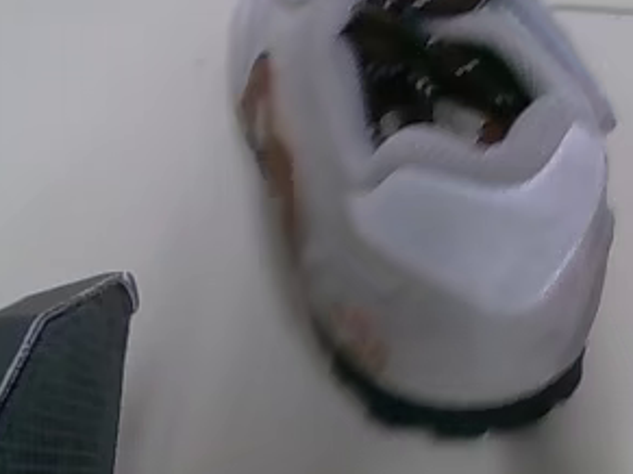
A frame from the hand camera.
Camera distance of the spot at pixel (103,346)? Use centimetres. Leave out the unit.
9.3
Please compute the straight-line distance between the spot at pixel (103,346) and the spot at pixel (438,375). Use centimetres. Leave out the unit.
6.2
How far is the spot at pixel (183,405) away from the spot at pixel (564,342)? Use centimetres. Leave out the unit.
7.1
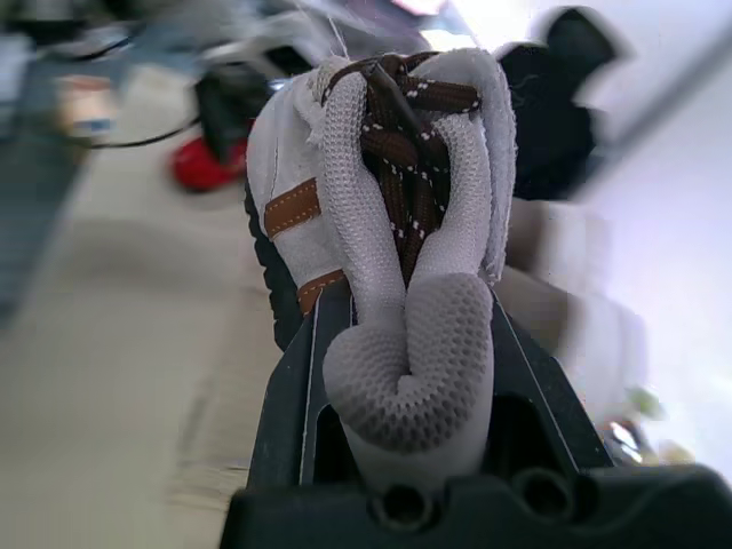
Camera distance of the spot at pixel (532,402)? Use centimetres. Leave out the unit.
6.1
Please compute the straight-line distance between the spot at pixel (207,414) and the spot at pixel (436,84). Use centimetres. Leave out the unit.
40.5
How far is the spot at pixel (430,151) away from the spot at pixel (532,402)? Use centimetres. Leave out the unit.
4.5
